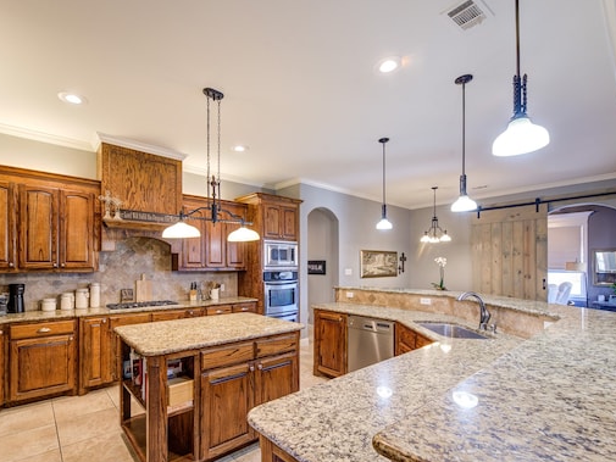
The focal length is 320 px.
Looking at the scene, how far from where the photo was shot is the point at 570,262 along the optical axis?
30.0 feet

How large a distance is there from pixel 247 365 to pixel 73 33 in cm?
242

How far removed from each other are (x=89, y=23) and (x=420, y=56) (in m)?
2.07

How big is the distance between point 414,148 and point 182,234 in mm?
2938

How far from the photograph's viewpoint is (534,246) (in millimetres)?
6090

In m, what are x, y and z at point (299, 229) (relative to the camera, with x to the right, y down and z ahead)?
(-0.17, -0.02, 5.28)

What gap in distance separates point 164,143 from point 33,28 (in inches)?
72.8

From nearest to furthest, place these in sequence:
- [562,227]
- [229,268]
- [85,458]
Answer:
1. [85,458]
2. [229,268]
3. [562,227]

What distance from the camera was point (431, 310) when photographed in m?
3.61

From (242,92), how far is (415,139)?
2.09 meters

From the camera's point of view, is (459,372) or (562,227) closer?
(459,372)

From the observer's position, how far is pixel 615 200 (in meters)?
5.47

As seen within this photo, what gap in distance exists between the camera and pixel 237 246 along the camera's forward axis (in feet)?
15.7

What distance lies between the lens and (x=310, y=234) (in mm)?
6886

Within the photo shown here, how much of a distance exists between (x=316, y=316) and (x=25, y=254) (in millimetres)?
3211

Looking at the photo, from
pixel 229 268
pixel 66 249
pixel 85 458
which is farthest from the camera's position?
pixel 229 268

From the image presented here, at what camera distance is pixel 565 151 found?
4.32 meters

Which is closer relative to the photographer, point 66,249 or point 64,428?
point 64,428

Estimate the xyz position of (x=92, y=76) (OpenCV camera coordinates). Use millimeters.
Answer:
(-1622, -1158, 2311)

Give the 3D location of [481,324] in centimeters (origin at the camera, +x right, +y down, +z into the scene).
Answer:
(145, 80, 286)

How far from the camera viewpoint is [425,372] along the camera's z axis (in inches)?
64.9

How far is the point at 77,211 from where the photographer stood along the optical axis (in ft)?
11.0

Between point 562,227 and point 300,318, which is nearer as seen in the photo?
point 300,318
